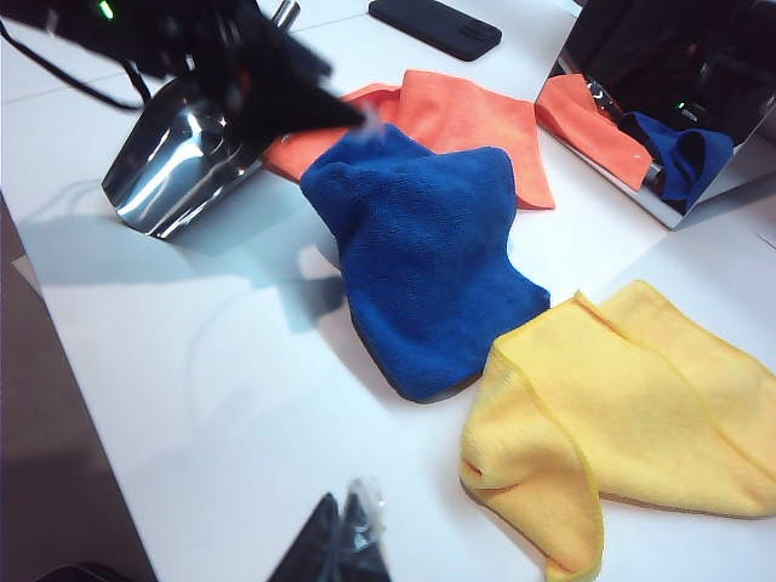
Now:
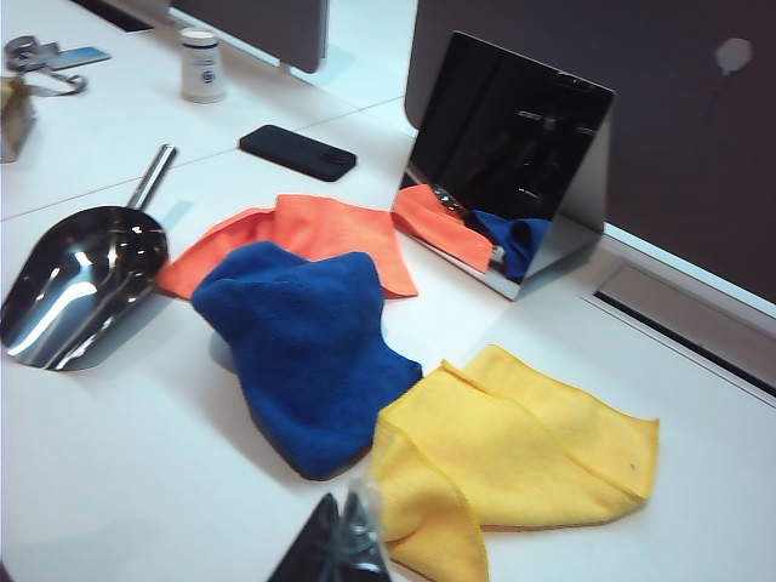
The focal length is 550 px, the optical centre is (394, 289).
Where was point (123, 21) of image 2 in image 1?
out of view
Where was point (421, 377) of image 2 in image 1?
[547, 307]
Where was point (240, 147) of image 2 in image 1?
[369, 12]
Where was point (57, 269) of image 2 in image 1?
[168, 131]
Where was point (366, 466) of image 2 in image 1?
[472, 399]
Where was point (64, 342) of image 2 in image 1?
[170, 209]
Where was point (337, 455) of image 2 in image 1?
[440, 380]
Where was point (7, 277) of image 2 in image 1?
[121, 133]
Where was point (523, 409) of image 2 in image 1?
[670, 366]
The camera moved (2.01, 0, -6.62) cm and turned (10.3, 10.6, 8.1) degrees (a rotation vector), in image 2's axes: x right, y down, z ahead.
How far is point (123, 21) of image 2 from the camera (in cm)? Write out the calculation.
In image 1: out of view, so can't triangulate
Depth by eye ≈ 115.2 cm
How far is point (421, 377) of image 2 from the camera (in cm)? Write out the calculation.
In image 1: (547, 307)
Lens distortion: small
Without the rotation = (547, 307) rotated by (-10.3, -10.6, -8.1) degrees = (451, 391)
Shift in x = 451 - 421 = 30 px
Pixels from centre = 451 - 394 = 57 px
Depth = (focal length × move right - pixels from centre × move ahead) / shift = (550 × 2.01 - 57 × (-6.62)) / 30 = (1105.5 - (-377.34)) / 30 = 1482.84 / 30 = 49.4 cm
